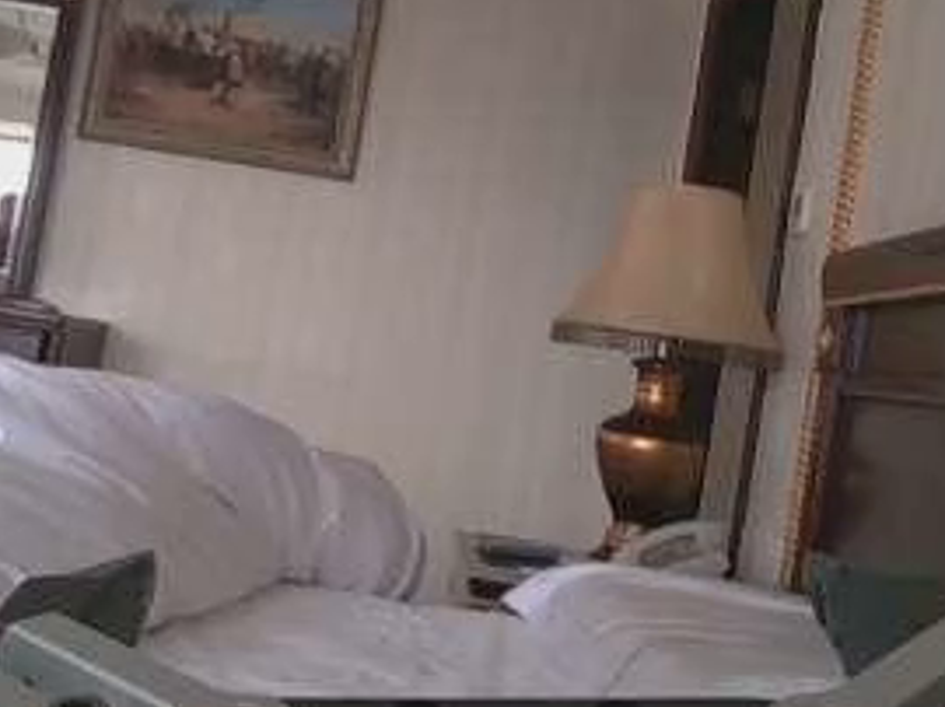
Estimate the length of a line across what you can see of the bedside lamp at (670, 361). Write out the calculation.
Real size: about 54.5 cm
Endpoints: (633, 201), (699, 484)
Size in the image = sqrt((699 - 633)^2 + (484 - 201)^2) = 291 px
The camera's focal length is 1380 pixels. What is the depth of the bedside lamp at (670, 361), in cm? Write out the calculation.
Distance from the camera = focal length * real size / size in the image = 1380 * 54.5 / 291 = 258.5 cm
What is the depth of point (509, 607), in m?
1.940
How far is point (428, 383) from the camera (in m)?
3.898
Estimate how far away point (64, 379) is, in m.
1.435
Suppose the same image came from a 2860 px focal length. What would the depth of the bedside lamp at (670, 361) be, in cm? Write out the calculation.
Distance from the camera = focal length * real size / size in the image = 2860 * 54.5 / 291 = 535.6 cm
